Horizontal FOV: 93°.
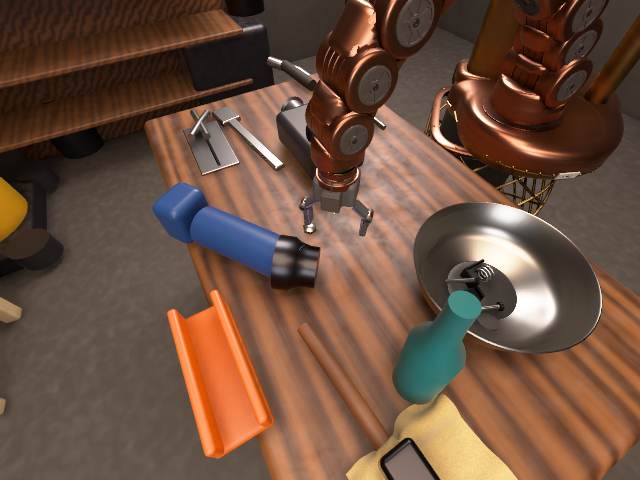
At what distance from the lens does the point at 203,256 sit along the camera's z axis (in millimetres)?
621

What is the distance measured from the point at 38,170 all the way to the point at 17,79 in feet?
1.70

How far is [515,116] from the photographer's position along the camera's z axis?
2.259ft

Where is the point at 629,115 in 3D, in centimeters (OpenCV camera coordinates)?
(221.5, -89.1, 218.2)

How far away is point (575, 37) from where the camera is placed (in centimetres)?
55.4

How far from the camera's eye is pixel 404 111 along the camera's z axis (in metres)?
2.28

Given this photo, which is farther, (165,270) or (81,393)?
(165,270)

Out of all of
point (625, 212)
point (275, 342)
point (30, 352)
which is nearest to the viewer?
point (275, 342)

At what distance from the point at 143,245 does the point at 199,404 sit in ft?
4.62

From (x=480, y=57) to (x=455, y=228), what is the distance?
1.817 ft

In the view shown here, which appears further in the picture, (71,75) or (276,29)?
(276,29)

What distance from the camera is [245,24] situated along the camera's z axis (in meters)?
1.78

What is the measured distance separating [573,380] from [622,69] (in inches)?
27.68

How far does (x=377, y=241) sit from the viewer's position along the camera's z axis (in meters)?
0.64

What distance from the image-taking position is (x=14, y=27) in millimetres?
1552

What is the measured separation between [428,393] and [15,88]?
2501 millimetres

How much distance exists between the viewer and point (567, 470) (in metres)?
0.40

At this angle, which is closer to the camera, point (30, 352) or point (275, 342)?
point (275, 342)

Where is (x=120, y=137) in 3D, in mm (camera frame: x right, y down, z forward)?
(-1410, -724, 2155)

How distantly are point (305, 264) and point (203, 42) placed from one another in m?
1.73

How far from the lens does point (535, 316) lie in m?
0.51

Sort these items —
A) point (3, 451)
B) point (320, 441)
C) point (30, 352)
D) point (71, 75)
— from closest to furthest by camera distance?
point (320, 441) → point (3, 451) → point (30, 352) → point (71, 75)

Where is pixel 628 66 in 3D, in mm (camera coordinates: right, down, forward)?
(690, -388, 682)
